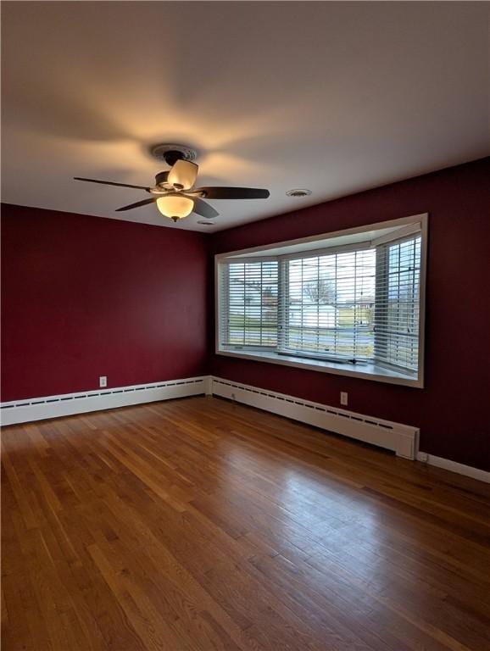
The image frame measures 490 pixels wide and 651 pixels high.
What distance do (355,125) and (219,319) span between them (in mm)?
3583

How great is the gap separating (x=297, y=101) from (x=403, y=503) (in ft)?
8.59

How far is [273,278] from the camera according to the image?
4.86 meters

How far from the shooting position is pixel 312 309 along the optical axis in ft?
14.4

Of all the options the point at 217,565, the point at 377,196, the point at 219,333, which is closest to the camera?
the point at 217,565

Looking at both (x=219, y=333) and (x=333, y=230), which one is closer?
(x=333, y=230)

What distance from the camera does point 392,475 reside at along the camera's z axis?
288 centimetres

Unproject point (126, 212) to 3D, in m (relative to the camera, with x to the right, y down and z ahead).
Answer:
(-1.42, -1.36, 4.31)

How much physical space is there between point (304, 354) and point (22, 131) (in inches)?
138

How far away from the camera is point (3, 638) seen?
1479 millimetres

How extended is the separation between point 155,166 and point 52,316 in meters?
2.41

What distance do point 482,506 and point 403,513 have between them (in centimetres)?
57

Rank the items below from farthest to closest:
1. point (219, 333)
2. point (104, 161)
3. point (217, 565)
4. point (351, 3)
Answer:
point (219, 333)
point (104, 161)
point (217, 565)
point (351, 3)

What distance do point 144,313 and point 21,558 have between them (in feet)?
11.0

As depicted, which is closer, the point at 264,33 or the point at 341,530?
the point at 264,33

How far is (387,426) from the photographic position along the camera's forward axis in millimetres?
3342

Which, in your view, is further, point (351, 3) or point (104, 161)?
point (104, 161)

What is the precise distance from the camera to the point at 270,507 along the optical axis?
2436 millimetres

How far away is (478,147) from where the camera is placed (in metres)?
2.49

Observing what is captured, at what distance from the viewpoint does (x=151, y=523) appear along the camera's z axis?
2256 millimetres

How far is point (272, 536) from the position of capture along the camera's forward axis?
84.1 inches

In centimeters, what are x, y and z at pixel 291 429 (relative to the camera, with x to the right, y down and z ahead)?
(51, 115, 398)

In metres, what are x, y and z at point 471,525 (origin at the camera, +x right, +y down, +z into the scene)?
(1.40, 1.24, 2.21)
